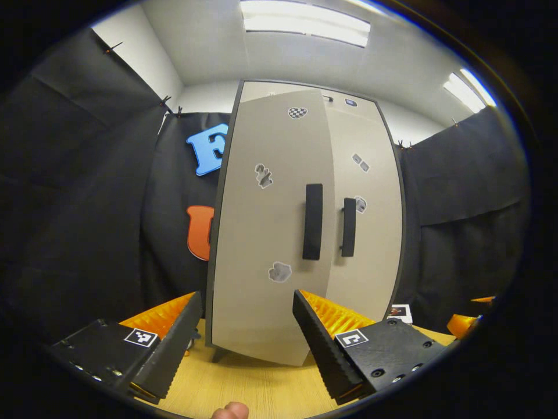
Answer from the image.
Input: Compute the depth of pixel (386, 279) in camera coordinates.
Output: About 15.6 inches
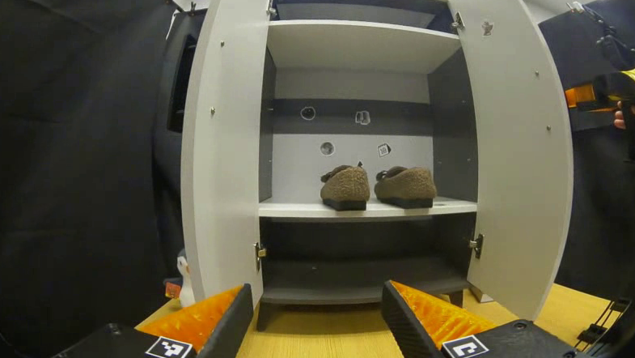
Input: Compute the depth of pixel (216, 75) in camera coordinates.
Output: About 9.8 inches
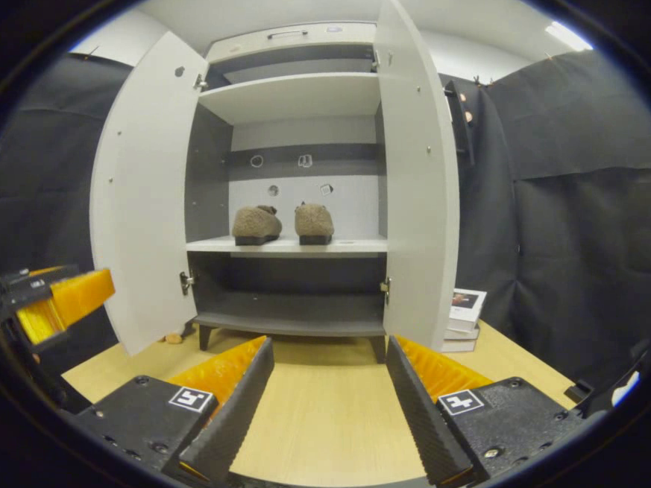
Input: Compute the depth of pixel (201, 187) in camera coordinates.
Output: About 22.4 inches
